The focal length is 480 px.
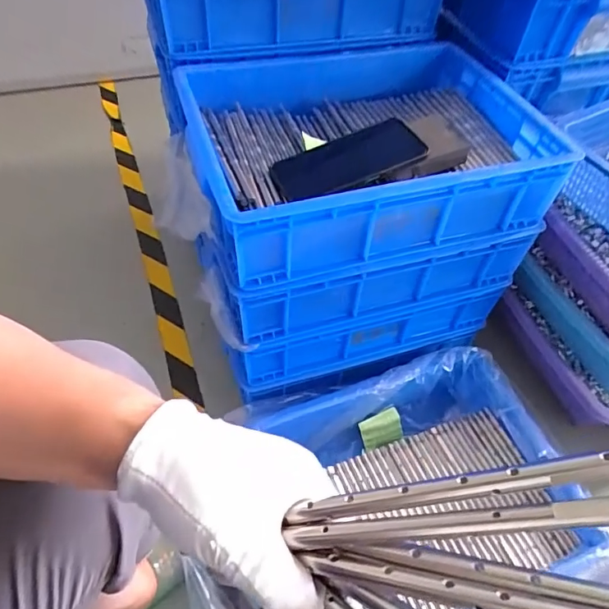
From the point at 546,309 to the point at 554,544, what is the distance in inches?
13.78

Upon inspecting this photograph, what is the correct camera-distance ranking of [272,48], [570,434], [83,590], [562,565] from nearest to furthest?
[83,590], [562,565], [272,48], [570,434]

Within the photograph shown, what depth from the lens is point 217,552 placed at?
7.57 inches

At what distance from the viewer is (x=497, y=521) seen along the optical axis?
180 mm

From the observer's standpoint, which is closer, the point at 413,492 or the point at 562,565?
the point at 413,492

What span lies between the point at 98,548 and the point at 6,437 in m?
0.114

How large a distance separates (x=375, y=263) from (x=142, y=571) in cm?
42.8

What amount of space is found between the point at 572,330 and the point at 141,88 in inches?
52.89

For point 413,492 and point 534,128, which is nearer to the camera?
point 413,492

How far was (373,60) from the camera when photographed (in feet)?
2.304

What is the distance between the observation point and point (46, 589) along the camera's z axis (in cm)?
29.4

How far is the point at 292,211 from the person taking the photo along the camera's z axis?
1.449 ft

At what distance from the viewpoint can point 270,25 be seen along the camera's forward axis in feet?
2.046

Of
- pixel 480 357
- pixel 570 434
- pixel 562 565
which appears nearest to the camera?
pixel 562 565

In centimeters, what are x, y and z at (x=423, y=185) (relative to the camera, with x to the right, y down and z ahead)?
(12.0, -12.0, 48.0)

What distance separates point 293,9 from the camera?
621 millimetres

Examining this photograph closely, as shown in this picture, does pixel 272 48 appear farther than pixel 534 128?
Yes

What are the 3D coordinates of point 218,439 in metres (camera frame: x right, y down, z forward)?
(-0.041, 0.064, 0.226)

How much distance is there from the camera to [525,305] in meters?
0.820

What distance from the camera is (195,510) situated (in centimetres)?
19.7

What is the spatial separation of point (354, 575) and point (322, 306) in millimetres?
400

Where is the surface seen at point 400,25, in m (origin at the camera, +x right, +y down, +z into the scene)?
(0.143, -0.414, 0.710)

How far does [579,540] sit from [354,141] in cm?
55.1
